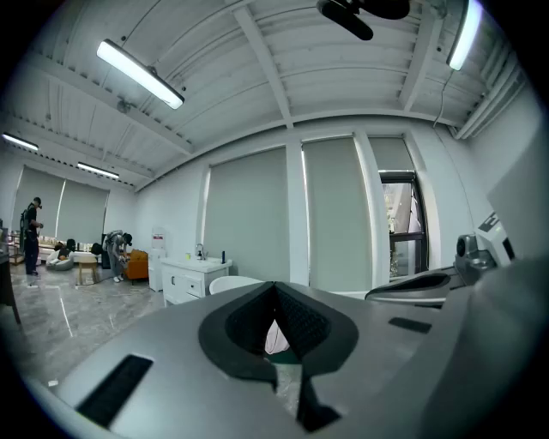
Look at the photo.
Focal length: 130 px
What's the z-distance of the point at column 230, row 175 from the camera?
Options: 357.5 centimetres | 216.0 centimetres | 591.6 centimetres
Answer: 216.0 centimetres
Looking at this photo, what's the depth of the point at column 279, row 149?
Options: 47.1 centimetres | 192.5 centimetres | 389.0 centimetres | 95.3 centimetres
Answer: 192.5 centimetres
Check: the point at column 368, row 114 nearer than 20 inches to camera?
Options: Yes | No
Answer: No
